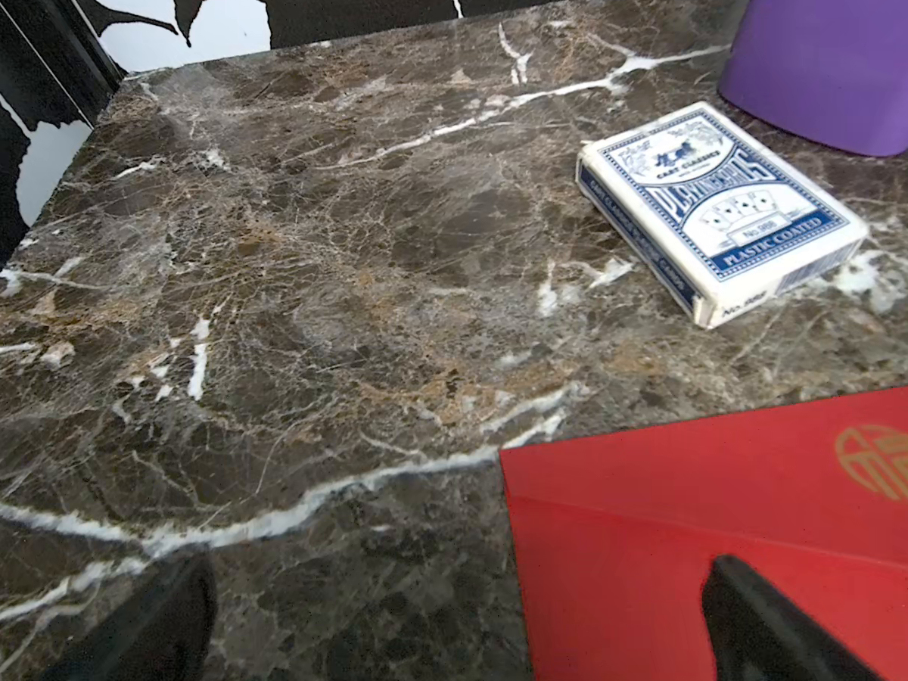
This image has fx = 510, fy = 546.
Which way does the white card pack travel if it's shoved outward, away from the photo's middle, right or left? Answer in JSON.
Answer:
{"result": "right"}
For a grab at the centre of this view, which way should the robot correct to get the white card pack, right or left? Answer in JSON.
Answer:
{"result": "right"}
